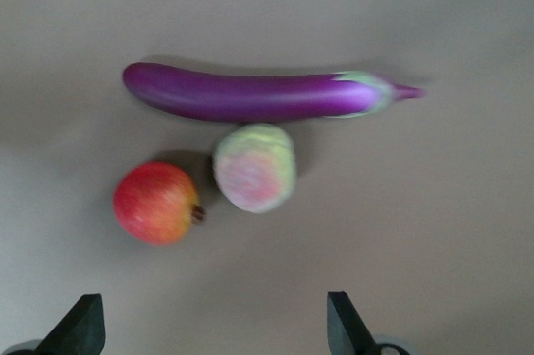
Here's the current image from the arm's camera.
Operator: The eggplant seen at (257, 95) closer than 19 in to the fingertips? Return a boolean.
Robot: True
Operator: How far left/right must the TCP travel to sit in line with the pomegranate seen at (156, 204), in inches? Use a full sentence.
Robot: Measured sideways from the fingers, the position of the pomegranate seen at (156, 204) is 2.4 in to the left.
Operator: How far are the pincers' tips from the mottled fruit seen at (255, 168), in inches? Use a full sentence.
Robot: The Euclidean distance from the gripper fingertips to the mottled fruit seen at (255, 168) is 6.2 in.
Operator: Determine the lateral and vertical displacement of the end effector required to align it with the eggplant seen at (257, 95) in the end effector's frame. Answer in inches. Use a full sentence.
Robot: The gripper should go 1.0 in to the right and 3.8 in up.
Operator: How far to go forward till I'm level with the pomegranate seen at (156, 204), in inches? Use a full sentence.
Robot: Along the tool axis, the pomegranate seen at (156, 204) sits beyond the tool tip by 6.8 in.
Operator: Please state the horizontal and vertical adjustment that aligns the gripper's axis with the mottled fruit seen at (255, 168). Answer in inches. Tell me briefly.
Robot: You'd move 1.0 in to the right and 1.5 in up.
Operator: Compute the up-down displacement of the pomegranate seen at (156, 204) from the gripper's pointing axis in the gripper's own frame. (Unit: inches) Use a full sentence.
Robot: In the end effector frame, the vertical misalignment between the approach axis and the pomegranate seen at (156, 204) is 0.1 in up.
